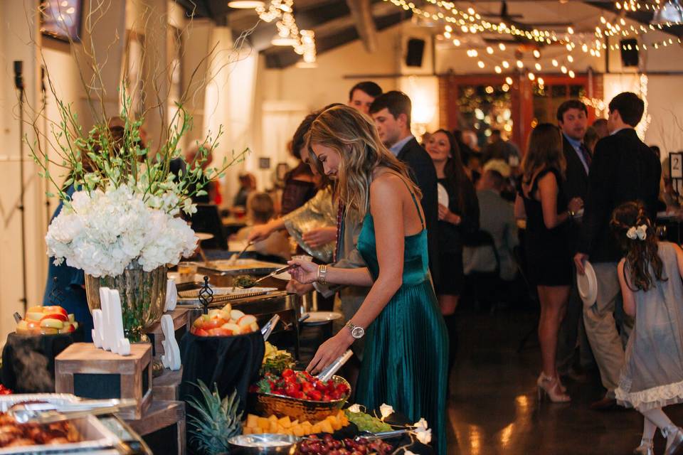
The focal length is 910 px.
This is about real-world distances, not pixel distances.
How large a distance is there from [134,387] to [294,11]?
11.4m

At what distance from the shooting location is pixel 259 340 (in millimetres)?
2361

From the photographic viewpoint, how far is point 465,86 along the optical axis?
1802cm

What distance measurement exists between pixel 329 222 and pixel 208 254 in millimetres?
1364

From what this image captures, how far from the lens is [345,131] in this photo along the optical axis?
281 centimetres

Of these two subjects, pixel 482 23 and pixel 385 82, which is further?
pixel 385 82

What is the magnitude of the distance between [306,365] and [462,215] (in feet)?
8.65

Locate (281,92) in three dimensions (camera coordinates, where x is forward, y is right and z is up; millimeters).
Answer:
(18844, -1248, 2798)

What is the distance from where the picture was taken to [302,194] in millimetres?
5238

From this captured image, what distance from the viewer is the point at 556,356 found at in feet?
17.7

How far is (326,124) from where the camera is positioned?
282 centimetres

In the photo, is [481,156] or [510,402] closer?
[510,402]

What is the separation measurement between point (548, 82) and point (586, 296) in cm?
1301

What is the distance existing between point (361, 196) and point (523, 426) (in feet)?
8.25

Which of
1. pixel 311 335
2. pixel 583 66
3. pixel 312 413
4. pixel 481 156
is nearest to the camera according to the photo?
pixel 312 413

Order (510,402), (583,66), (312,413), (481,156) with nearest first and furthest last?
1. (312,413)
2. (510,402)
3. (481,156)
4. (583,66)

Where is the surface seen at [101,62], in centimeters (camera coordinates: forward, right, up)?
(709, -188, 129)

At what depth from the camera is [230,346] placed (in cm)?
227

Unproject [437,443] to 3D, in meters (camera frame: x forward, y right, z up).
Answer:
(2.98, 0.32, -0.71)

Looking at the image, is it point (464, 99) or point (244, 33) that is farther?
point (464, 99)

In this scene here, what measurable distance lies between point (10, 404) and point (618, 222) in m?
3.33

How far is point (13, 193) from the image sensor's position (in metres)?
6.29

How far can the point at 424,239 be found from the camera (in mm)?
2945
